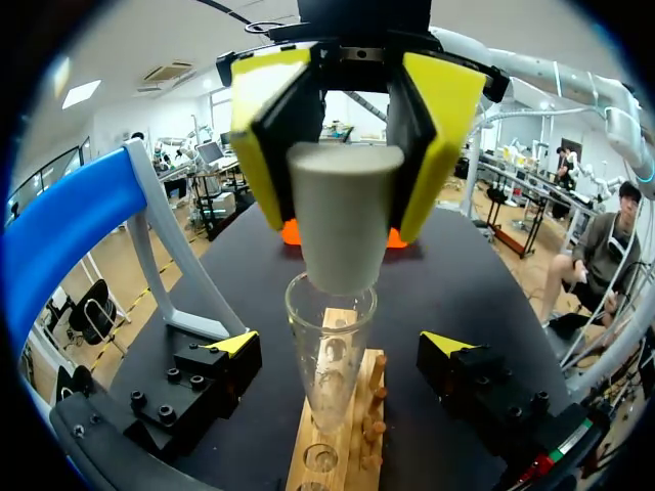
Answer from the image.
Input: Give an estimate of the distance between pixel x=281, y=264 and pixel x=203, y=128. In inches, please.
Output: 129.0 in
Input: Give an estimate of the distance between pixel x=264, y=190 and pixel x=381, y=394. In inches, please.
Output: 6.5 in
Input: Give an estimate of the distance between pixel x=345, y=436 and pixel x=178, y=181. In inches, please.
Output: 166.2 in
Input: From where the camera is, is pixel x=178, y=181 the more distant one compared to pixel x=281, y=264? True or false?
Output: True
